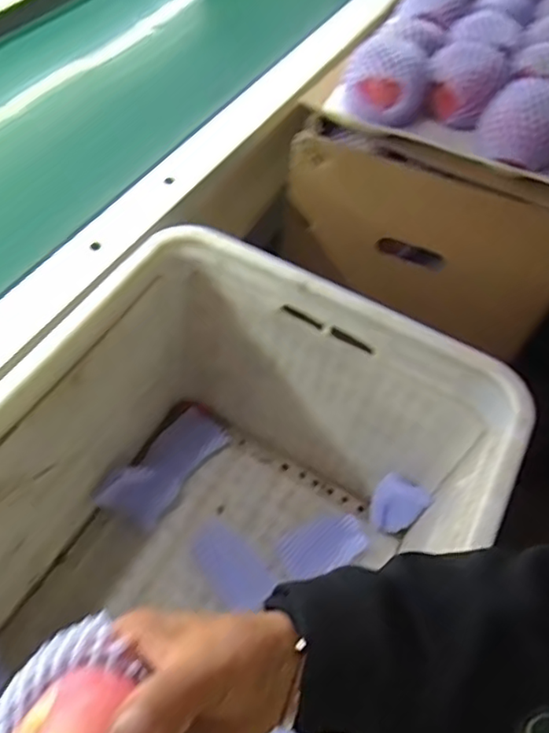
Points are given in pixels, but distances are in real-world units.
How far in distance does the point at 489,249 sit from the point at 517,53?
186mm

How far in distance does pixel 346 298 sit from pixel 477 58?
26.6 cm

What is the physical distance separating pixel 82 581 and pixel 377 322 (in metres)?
0.405

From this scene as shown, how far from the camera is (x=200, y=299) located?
59.1 cm

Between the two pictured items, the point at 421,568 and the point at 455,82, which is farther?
the point at 455,82

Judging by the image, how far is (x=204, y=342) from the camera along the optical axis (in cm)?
63.3

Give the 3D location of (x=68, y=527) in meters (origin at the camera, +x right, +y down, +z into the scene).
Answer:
(-0.212, 0.165, 0.609)

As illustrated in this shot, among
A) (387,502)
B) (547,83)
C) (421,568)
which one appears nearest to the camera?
(421,568)

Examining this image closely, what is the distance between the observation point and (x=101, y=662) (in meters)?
0.269

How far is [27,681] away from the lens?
0.265 metres

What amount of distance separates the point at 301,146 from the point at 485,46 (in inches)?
7.59

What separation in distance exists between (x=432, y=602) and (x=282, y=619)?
7.6 cm

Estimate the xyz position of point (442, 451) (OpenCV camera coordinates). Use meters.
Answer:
(0.155, 0.079, 0.566)

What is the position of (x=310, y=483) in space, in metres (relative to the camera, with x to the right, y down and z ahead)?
(0.041, 0.137, 0.709)

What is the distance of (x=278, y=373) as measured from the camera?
2.020ft

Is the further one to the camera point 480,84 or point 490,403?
point 480,84

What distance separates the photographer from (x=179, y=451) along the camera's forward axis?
2.295 ft

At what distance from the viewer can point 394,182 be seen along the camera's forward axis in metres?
0.601

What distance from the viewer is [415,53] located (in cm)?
56.0

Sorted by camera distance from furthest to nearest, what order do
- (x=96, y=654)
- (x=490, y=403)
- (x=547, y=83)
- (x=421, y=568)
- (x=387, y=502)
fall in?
1. (x=387, y=502)
2. (x=547, y=83)
3. (x=490, y=403)
4. (x=421, y=568)
5. (x=96, y=654)

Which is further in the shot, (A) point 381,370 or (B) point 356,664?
(A) point 381,370

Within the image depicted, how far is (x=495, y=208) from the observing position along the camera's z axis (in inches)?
23.33

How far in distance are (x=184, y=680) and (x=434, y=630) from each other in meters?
0.129
